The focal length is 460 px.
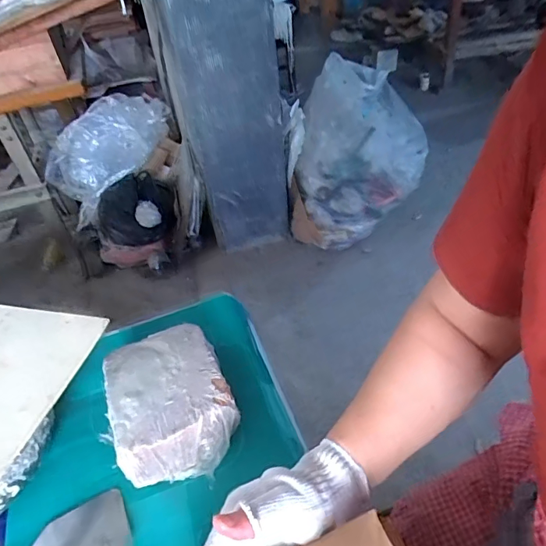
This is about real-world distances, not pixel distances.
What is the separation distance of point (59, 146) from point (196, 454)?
1728mm

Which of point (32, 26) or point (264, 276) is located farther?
point (264, 276)

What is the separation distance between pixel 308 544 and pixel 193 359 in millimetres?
214

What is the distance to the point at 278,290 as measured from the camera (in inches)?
60.72

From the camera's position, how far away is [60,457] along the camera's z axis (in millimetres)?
478

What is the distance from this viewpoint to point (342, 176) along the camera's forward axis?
148.3 cm

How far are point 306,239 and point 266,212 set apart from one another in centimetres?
18.6

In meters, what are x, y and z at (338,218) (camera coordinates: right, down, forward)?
(0.219, -0.185, 1.540)

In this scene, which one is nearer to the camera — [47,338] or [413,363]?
[413,363]

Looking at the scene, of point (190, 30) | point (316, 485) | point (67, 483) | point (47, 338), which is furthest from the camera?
point (190, 30)

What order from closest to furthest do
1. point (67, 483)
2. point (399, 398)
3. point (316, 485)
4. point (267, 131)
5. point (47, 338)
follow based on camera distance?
point (316, 485), point (399, 398), point (67, 483), point (47, 338), point (267, 131)

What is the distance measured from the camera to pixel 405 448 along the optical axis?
0.381m

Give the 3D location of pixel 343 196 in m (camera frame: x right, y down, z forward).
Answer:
(0.232, -0.250, 1.503)

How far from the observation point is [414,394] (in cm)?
38.5

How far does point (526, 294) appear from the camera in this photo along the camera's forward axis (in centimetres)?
25.8

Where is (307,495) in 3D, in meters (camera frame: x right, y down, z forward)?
(0.025, 0.160, 0.329)

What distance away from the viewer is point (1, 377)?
0.476 meters

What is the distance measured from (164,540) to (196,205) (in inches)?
54.02

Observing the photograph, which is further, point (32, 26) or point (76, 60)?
point (76, 60)

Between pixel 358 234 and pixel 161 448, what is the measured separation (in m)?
1.313

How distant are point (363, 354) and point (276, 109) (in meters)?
0.794

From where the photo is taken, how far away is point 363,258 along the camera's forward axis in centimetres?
162.4

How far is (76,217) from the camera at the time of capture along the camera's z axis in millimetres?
2016
